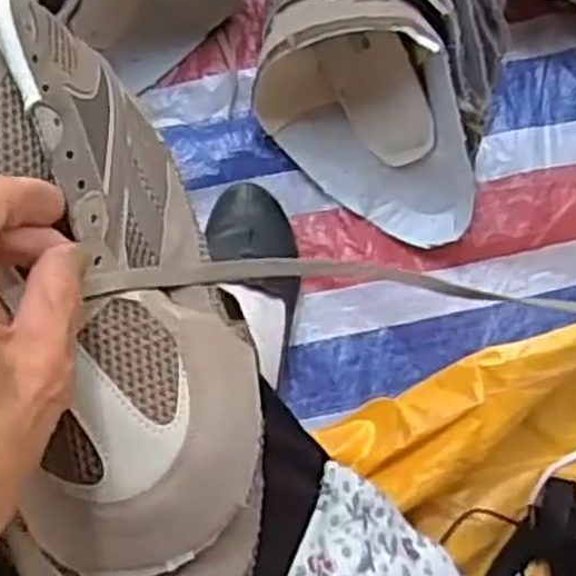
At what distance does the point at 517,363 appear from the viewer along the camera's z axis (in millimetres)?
703

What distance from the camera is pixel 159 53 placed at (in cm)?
81.9

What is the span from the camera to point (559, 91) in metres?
0.86

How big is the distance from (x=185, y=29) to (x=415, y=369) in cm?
40.4

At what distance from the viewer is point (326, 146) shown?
0.80 m

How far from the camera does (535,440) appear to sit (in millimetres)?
827

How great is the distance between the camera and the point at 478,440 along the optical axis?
2.298ft

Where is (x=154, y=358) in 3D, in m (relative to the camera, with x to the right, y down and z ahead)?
(-0.049, 0.025, 0.302)

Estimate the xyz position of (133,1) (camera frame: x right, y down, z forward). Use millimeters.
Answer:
(-152, -282, 795)

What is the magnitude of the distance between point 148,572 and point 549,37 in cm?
71.2

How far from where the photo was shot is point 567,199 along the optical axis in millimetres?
839

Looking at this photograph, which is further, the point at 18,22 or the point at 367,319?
the point at 367,319

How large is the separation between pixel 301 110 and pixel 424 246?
17.3 cm

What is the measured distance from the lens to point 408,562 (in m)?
0.36

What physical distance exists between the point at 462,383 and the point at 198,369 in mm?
441

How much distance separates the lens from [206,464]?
0.29 metres

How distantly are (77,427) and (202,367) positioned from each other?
0.163ft

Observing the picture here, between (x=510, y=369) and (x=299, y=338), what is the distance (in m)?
0.20

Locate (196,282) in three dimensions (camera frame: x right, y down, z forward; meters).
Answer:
(-0.039, -0.002, 0.349)

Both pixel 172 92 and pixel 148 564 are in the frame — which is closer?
pixel 148 564

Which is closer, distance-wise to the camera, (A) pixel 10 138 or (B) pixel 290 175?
(A) pixel 10 138
